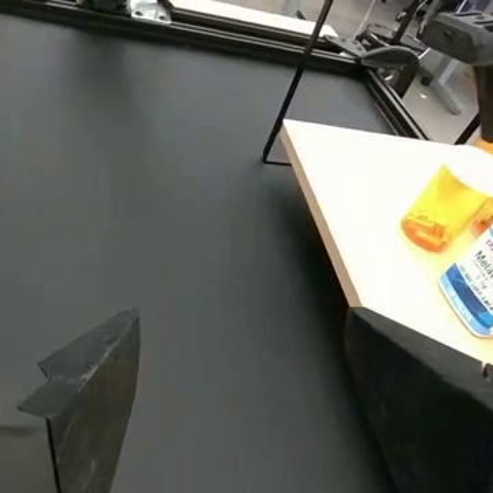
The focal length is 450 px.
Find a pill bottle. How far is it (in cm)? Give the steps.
Position in the image: (473, 178)
Endpoints: (427, 249), (488, 155)
Apparent size = sqrt((488 - 427)**2 + (249 - 155)**2) = 112 px
Actual size ~ 7.4 cm
Depth = focal length * actual size / apparent size = 450 * 7.4 / 112 = 29.7 cm
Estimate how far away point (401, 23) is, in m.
3.029
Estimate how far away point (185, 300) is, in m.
0.300
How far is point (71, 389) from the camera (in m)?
0.065
